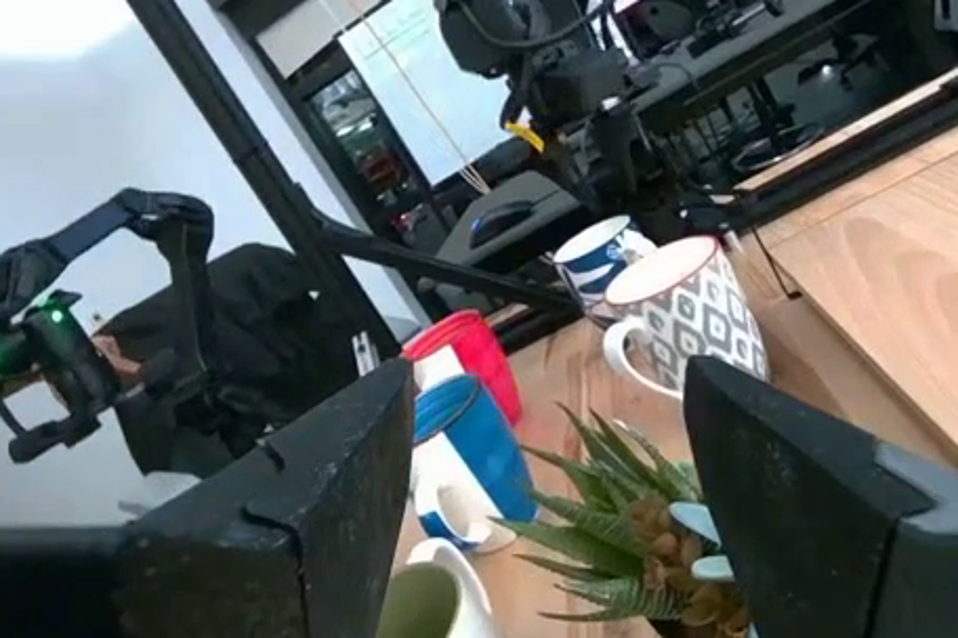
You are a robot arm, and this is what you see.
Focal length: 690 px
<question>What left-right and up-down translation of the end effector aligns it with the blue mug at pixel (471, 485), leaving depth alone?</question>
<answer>25mm to the left / 231mm down</answer>
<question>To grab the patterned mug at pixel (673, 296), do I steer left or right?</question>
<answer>right</answer>
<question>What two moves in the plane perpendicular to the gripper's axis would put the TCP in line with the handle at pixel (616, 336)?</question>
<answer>69mm to the right / 139mm down</answer>
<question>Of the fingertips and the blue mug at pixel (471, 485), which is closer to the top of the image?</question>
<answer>the fingertips</answer>
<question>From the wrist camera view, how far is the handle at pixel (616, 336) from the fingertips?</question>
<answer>340mm</answer>
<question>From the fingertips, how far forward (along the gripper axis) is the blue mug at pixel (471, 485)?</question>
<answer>270mm</answer>
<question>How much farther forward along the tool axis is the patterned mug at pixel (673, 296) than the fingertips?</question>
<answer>298mm</answer>
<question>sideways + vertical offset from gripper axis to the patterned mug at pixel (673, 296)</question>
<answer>102mm to the right / 109mm down</answer>
